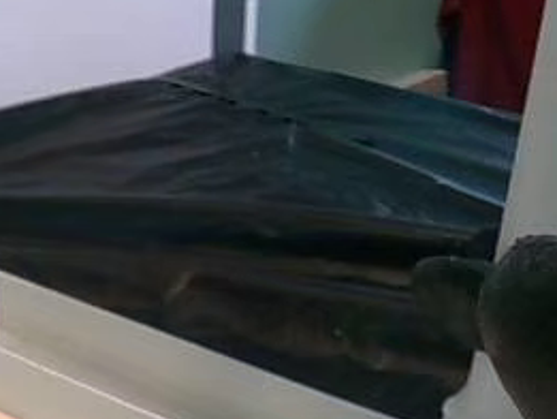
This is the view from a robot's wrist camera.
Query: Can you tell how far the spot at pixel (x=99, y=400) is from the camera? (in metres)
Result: 0.31 metres
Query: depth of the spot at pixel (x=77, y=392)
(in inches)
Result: 13 inches
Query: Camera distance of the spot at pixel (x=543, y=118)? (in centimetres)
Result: 28 centimetres
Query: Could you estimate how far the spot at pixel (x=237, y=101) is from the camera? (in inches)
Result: 35 inches
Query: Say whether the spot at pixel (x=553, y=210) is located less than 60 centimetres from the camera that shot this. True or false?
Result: True
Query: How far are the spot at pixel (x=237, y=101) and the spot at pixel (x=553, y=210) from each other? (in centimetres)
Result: 62 centimetres
